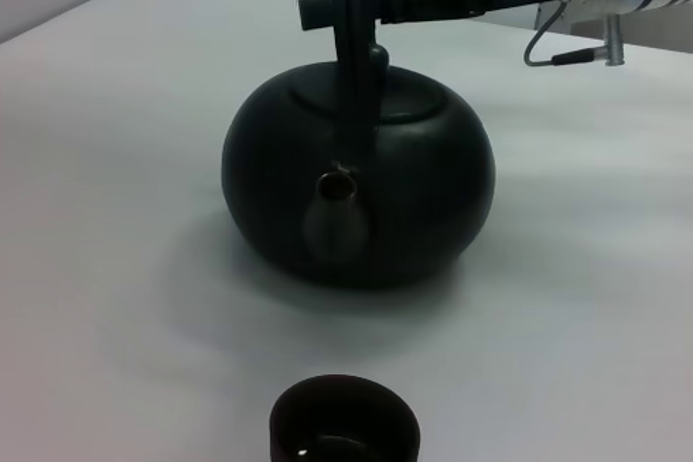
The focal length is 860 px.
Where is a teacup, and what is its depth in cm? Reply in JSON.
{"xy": [345, 433], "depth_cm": 31.7}
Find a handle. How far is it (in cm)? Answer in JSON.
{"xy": [348, 6], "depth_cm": 36.3}
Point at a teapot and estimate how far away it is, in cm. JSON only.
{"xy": [355, 184], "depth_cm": 36.3}
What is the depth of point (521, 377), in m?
0.367
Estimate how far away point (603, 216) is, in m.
0.498
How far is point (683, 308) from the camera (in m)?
0.421
